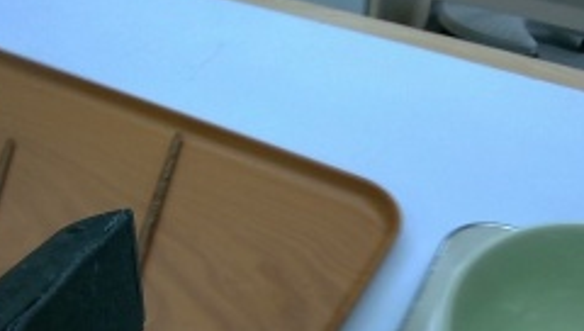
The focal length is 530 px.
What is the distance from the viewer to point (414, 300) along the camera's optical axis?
232 mm

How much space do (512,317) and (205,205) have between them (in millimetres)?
166

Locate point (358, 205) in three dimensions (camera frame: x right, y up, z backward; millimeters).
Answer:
(37, -22, -289)

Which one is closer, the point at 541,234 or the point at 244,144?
the point at 541,234

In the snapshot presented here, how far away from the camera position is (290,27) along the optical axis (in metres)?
0.500

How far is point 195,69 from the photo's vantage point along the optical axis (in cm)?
42.6

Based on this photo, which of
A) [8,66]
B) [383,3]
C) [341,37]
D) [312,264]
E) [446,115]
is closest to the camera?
[312,264]

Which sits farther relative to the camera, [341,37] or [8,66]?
[341,37]

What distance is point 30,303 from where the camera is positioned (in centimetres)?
6.4

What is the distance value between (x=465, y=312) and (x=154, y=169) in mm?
205

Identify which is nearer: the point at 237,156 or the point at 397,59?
the point at 237,156

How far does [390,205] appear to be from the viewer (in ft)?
0.911

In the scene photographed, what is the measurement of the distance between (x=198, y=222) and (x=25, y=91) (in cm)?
19.4

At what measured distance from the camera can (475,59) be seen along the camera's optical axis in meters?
0.504

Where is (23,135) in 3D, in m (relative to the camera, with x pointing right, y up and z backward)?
(-0.166, 0.018, -0.339)

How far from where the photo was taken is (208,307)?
0.231m

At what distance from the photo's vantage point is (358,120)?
368 mm

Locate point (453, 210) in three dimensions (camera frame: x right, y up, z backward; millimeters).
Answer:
(91, -25, -291)

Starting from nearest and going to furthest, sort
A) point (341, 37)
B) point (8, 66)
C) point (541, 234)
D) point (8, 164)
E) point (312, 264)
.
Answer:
point (541, 234) < point (312, 264) < point (8, 164) < point (8, 66) < point (341, 37)

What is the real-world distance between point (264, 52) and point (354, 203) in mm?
210

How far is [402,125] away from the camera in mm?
364

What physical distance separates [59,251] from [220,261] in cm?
18.0

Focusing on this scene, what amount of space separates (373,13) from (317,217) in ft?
4.488
